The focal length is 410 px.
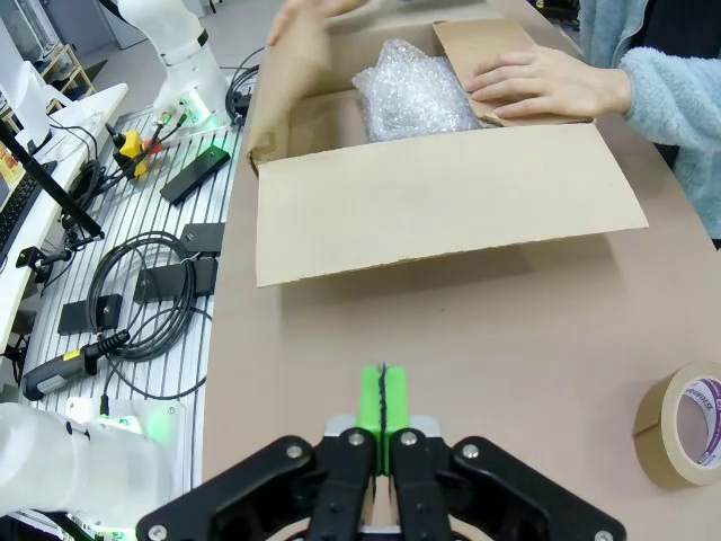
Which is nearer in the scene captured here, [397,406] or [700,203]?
[397,406]

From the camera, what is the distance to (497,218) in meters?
0.296

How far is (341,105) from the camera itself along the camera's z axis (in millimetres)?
547

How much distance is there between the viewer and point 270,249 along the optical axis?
31.4 centimetres

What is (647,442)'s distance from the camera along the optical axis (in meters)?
0.258

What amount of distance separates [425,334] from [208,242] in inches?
16.61

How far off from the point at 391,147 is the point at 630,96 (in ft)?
0.875

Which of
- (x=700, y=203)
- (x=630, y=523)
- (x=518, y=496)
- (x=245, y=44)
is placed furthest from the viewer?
(x=245, y=44)

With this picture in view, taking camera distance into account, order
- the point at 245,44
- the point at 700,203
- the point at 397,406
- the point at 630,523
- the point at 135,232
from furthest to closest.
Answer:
1. the point at 245,44
2. the point at 135,232
3. the point at 700,203
4. the point at 630,523
5. the point at 397,406

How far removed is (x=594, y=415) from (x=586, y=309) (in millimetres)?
105

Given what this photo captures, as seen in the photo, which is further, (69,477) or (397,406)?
(69,477)

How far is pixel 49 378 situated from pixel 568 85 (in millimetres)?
832

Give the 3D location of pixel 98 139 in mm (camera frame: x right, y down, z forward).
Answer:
(-687, -372, 845)

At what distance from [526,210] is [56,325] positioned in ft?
2.598

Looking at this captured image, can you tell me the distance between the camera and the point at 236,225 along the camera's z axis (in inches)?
18.06

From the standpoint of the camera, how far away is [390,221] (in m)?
0.308

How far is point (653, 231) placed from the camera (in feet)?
1.244

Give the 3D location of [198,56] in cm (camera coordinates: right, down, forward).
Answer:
(-34.4, -47.5, 70.9)

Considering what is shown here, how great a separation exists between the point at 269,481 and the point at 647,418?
32.9cm

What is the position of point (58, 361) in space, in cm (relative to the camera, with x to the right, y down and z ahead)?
(-49.9, 13.1, 51.7)

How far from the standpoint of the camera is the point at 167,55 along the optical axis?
67.4 centimetres

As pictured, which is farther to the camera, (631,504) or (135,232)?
(135,232)

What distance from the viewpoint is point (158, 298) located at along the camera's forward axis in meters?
0.589
